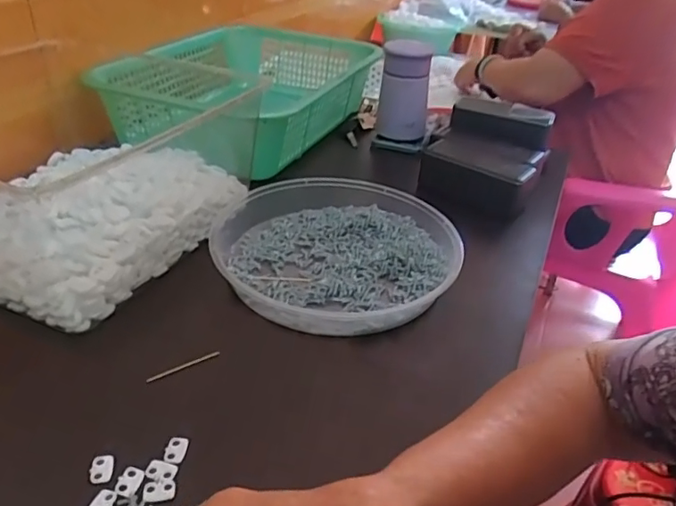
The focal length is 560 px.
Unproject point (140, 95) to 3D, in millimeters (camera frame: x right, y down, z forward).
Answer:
(-235, -187, 663)

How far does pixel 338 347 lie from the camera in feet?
1.502

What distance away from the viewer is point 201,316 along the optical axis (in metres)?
0.479

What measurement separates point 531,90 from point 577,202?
0.799 feet

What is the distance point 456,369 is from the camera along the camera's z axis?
0.454m

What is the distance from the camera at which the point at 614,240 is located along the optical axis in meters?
1.154

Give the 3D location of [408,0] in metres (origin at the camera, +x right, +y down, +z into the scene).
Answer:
(0.235, -0.840, 1.854)

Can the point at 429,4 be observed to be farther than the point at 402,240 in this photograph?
Yes

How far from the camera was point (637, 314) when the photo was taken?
131.8cm

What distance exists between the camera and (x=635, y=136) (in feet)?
3.845

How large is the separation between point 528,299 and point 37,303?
0.428 m

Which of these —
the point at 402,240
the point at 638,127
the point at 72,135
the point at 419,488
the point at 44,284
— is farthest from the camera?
the point at 638,127

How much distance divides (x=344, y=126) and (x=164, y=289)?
44.4 cm

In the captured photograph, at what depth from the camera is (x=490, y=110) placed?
757mm

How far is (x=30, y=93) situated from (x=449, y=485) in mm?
652

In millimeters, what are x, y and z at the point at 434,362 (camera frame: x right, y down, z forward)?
(79, 89, 456)

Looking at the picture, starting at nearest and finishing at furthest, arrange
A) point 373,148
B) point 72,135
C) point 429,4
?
point 72,135
point 373,148
point 429,4

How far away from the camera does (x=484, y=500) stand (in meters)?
0.277

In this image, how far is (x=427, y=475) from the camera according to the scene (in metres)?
0.259

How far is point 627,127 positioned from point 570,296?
0.737m

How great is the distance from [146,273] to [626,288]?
1.114m

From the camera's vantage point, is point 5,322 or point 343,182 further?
point 343,182

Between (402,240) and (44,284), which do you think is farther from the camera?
(402,240)
